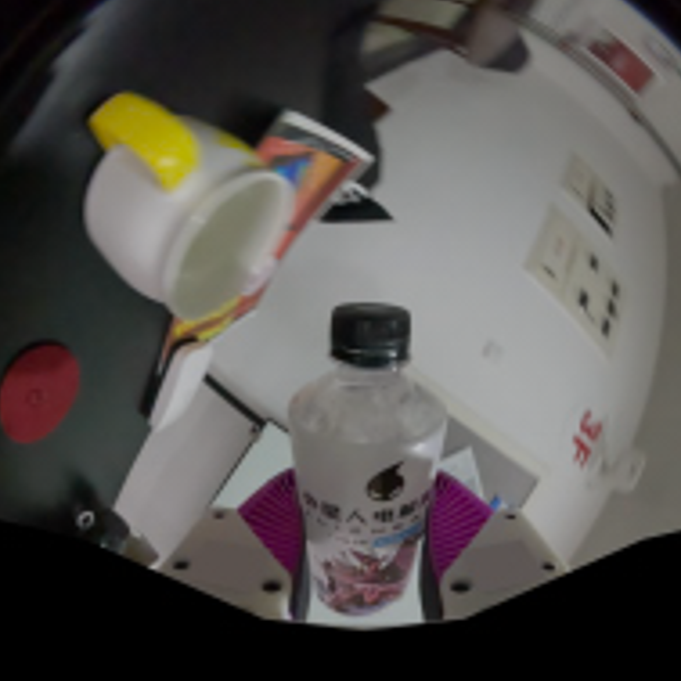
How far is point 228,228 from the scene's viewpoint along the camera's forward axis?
0.496 ft

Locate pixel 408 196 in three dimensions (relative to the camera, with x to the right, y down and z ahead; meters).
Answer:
(0.293, -0.641, 1.271)

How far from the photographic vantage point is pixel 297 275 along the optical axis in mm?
1184

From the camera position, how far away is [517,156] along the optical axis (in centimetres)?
137.2

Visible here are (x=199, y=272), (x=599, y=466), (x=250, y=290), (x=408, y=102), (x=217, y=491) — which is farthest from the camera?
(x=408, y=102)

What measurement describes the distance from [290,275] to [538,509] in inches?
60.91

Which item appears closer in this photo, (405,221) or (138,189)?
(138,189)

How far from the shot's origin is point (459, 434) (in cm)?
112.3

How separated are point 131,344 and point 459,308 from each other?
119.2 centimetres

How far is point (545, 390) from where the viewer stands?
46.87 inches

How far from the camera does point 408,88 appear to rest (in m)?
1.40

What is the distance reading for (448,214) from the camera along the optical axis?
1.27m

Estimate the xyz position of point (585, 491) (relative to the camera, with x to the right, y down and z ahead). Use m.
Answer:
(1.297, 0.819, 1.142)

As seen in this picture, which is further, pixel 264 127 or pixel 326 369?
pixel 326 369

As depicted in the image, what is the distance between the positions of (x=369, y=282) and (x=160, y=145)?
1151mm

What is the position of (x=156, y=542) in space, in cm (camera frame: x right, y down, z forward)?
(-83.3, 87.2, 97.1)

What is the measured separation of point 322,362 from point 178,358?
847mm

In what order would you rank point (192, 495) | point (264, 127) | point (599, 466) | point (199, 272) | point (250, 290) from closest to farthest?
point (199, 272) → point (264, 127) → point (250, 290) → point (192, 495) → point (599, 466)

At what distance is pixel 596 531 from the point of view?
109.3 cm

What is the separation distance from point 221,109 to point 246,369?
1036 mm

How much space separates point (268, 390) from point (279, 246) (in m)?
0.80

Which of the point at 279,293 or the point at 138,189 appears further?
the point at 279,293

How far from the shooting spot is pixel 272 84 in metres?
0.16
